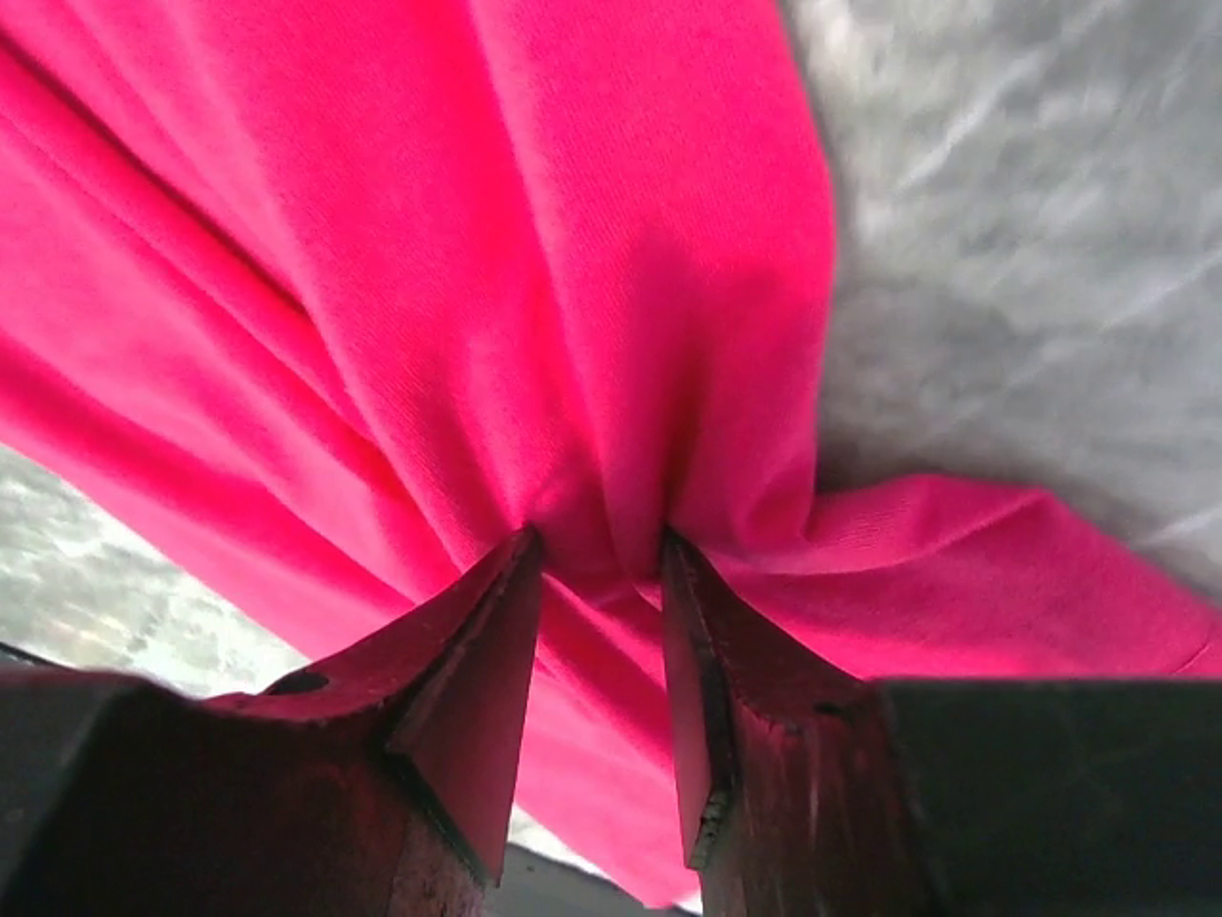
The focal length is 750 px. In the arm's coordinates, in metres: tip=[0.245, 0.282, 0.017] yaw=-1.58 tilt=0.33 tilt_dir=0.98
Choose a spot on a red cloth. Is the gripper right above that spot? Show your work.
Red cloth: pixel (379, 285)
Going straight down, the gripper lands at: (599, 547)
Error right in the image ≈ -0.034 m
Error up in the image ≈ 0.054 m
Image right, in the arm's axes = (cos(yaw), sin(yaw)) = (cos(-1.58), sin(-1.58)) = (-0.009, -1.000)
Image up, in the arm's axes = (-sin(yaw), cos(yaw)) = (1.000, -0.009)
Move = error right × image right + error up × image up = -0.034 × (-0.009, -1.000) + 0.054 × (1.000, -0.009) = (0.054, 0.034) m
Target = tip + move = (0.245, 0.282) + (0.054, 0.034) = (0.299, 0.316) m
Distance to move = √(0.054² + 0.034²) = 0.064 m
Lined up (within 0.02 m)? 0.064 ≥ 0.02, so no
